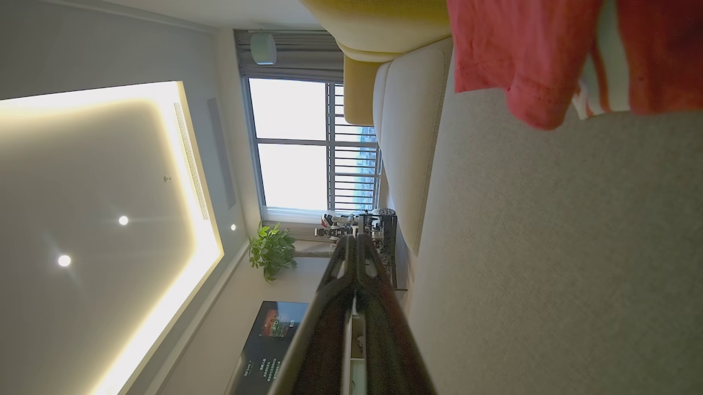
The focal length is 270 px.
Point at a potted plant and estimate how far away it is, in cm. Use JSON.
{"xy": [272, 249], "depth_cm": 391.1}
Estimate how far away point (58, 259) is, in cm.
176.0
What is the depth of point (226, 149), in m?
3.843
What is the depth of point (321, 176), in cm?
439.6
